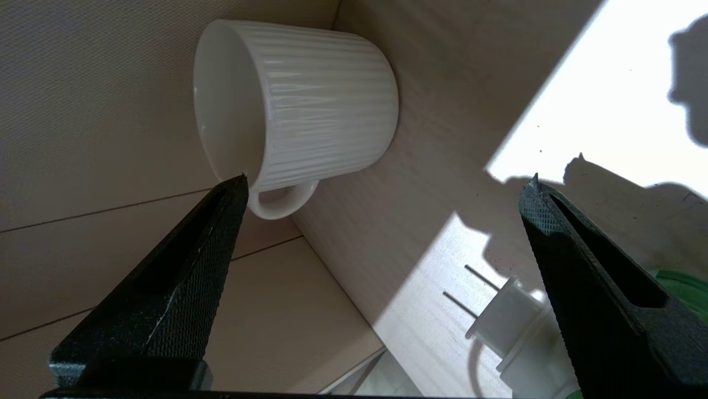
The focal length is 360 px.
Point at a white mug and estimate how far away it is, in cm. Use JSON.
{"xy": [310, 106], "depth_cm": 17.8}
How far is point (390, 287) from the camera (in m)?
0.269
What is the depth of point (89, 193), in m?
0.215
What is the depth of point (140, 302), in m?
0.071
